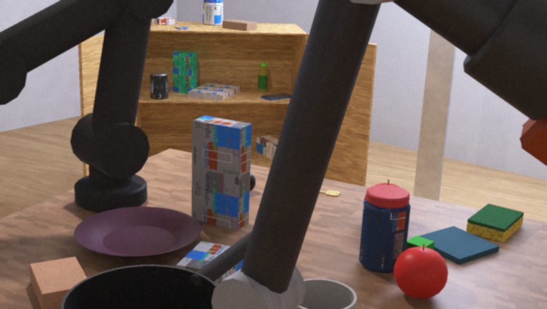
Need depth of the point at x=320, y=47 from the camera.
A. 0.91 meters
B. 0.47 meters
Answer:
B. 0.47 meters
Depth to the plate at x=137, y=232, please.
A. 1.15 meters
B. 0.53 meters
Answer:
A. 1.15 meters
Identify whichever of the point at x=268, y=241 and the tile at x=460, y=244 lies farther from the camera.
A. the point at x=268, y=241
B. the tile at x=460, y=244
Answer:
B. the tile at x=460, y=244
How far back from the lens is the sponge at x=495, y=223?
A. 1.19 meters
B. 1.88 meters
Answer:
A. 1.19 meters
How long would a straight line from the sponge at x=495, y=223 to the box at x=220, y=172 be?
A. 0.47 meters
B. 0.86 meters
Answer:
A. 0.47 meters
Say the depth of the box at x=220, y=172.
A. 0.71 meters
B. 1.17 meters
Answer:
B. 1.17 meters
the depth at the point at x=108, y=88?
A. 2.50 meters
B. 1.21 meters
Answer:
B. 1.21 meters
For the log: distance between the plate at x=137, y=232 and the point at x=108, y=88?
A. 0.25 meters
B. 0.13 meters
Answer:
A. 0.25 meters
